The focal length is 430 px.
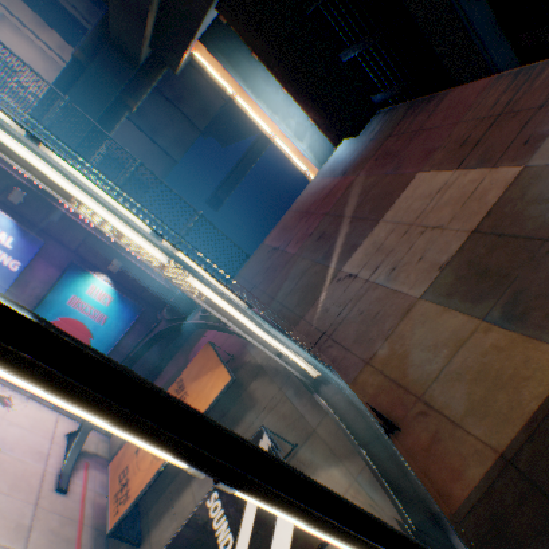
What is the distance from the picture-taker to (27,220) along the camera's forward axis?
13429 millimetres

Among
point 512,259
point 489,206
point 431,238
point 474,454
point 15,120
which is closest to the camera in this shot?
point 474,454

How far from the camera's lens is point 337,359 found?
8.24m

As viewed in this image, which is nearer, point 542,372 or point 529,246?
point 542,372

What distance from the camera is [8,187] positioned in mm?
13161

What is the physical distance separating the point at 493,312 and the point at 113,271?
37.5 ft

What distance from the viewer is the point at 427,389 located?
20.1 feet

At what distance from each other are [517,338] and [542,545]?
2929 mm

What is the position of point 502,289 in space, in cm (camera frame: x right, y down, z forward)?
(343, 26, 637)

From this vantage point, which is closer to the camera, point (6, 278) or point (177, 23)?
point (6, 278)

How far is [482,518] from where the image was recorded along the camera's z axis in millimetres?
4874

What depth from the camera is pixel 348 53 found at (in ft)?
47.9

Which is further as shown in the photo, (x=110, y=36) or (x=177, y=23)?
(x=110, y=36)

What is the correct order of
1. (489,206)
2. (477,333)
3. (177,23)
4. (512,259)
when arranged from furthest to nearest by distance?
(177,23), (489,206), (512,259), (477,333)

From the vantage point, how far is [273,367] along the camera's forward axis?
9865 millimetres

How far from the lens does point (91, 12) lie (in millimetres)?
31318

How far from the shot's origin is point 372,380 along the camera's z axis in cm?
712

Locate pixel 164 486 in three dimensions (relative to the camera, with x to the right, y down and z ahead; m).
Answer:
(-2.70, 5.25, 10.03)

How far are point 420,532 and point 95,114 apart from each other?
22.9 metres

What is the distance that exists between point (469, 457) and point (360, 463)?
5.60 feet

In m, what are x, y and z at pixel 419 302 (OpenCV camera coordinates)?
(2.58, 0.54, 7.55)

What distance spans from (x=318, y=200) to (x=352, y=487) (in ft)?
33.6

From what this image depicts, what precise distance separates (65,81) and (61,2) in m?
13.1
